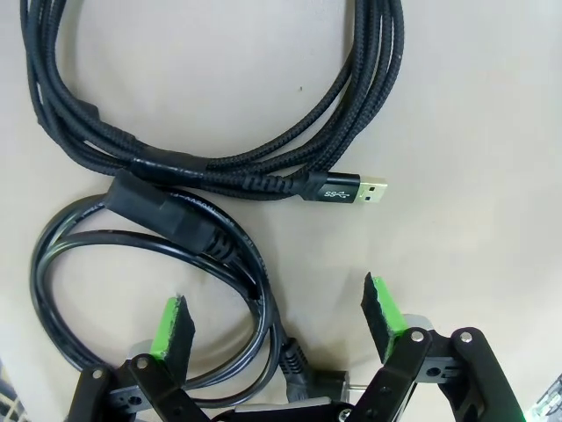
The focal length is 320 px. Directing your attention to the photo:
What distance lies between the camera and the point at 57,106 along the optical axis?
102mm

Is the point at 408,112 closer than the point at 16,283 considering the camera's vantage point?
Yes

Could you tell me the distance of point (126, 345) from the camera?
17.9cm

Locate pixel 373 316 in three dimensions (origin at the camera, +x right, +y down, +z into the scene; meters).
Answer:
(0.039, 0.043, 0.128)

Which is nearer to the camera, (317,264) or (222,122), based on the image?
(222,122)

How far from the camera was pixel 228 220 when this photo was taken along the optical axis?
0.137m

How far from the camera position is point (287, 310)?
6.71 inches

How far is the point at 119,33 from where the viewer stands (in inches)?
4.52

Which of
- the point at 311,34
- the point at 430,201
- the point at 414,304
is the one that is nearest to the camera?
the point at 311,34

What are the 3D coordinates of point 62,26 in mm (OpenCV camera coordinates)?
(-108, -93, 110)

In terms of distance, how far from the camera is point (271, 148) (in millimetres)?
129

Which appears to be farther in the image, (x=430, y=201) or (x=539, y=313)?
(x=539, y=313)

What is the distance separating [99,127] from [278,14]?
88mm

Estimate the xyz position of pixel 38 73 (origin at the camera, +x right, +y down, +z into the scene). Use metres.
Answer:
(-0.102, -0.059, 0.095)

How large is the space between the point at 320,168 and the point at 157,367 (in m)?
0.096

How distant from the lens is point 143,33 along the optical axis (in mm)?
116

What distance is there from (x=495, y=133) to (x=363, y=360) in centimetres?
15.8

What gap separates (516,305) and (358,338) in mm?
125

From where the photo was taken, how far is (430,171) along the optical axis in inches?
5.65

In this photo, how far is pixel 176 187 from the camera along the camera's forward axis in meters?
0.139

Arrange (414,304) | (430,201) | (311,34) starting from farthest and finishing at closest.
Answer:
(414,304)
(430,201)
(311,34)

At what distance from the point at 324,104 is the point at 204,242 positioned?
0.075 m

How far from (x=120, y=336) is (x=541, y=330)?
1.079 feet
